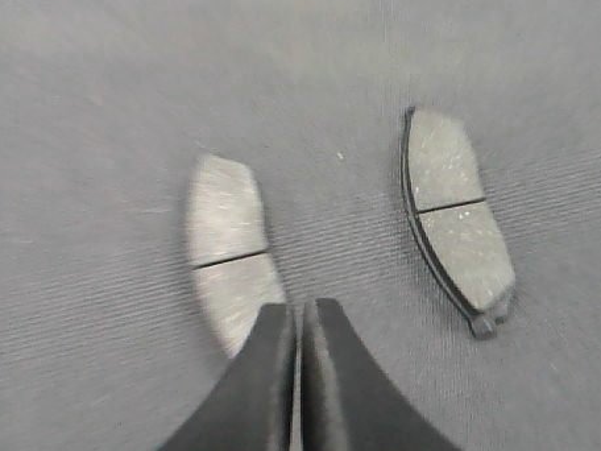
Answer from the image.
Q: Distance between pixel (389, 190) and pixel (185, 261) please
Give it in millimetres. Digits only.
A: 101
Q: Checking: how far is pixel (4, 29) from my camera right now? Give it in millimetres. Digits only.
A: 349
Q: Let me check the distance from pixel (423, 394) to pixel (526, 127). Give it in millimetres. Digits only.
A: 144
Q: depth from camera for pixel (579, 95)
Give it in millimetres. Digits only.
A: 333
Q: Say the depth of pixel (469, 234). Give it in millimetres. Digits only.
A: 287
